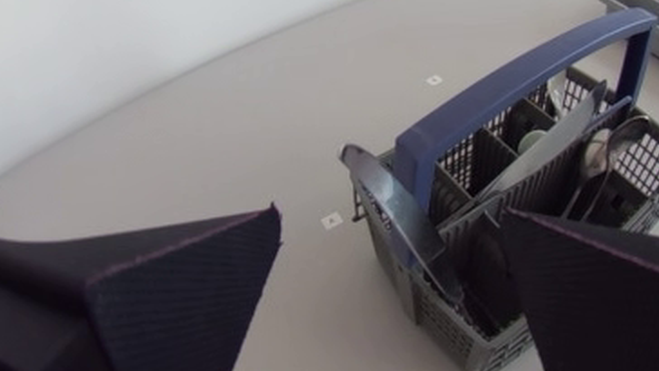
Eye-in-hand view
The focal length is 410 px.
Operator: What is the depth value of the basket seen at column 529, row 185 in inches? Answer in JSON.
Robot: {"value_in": 10.1}
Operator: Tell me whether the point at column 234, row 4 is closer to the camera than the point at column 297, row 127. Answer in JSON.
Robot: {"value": false}
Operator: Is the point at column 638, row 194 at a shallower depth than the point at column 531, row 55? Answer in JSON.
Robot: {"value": false}
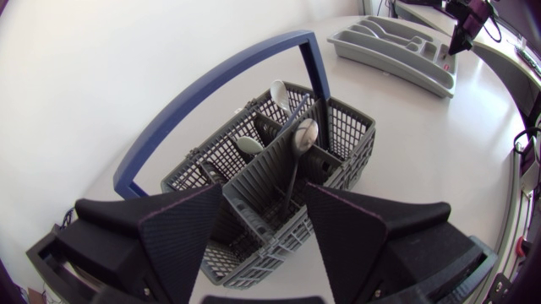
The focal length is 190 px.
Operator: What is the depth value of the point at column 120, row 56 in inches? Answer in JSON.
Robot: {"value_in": 16.6}
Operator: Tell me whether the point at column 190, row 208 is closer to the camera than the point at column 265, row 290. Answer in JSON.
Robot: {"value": true}
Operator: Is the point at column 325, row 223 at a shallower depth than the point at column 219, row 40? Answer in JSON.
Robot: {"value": true}
